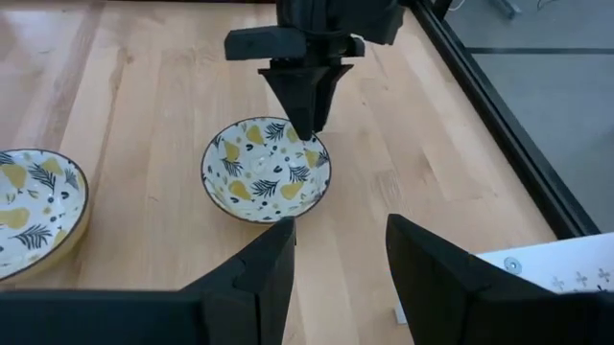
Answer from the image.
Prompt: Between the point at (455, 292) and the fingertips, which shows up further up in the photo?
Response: The fingertips are further up in the photo.

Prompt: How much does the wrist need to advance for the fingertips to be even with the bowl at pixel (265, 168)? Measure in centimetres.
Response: I'd say 21.4 cm.

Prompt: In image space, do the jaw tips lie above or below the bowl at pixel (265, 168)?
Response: The jaw tips appear below the bowl at pixel (265, 168) in the photo.

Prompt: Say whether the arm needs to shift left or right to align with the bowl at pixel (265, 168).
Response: Left!

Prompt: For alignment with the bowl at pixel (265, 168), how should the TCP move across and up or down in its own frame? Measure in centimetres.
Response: The gripper should go 5.7 cm left and 5.3 cm down.

